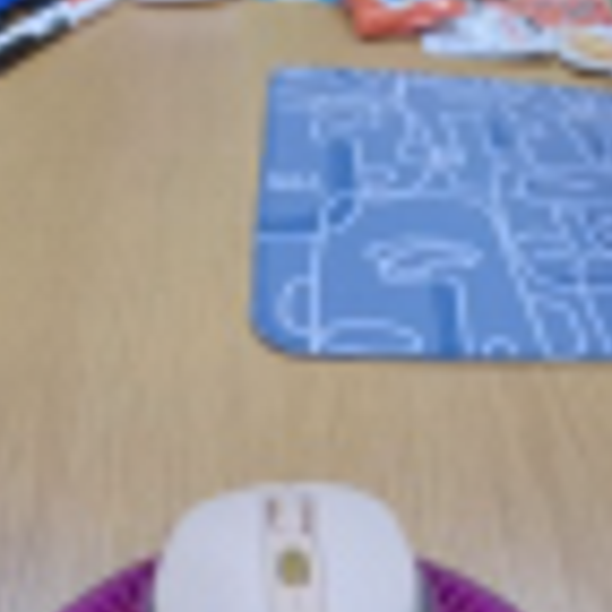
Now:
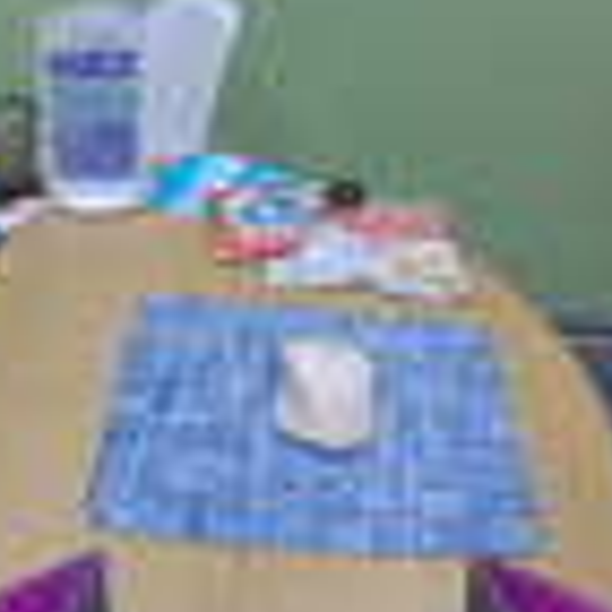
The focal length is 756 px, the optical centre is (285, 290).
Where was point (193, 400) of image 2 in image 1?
[383, 175]
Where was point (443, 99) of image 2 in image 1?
out of view
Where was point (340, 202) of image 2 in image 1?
out of view
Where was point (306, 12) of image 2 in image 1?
out of view
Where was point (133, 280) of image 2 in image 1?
[252, 58]
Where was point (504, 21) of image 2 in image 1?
out of view
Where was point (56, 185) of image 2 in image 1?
out of view
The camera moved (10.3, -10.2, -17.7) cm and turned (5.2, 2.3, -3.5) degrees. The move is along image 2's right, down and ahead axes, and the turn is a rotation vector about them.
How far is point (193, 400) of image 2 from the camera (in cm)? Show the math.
In image 1: (383, 175)
Lens distortion: small
With the camera's turn undone = (383, 175) rotated by (-5.2, -2.3, 3.5) degrees = (356, 250)
Shift in x = 356 − 193 = 163 px
Pixels from centre = 356 − 285 = 71 px
Depth = (focal length × move right − pixels from centre × move ahead) / shift = (756 × 10.3 − 71 × (-17.7)) / 163 = (7786.8 − (-1256.7)) / 163 = 9043.5 / 163 = 55.5 cm
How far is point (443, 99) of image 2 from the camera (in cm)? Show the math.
In image 1: out of view, so can't triangulate
Depth ≈ 153.7 cm
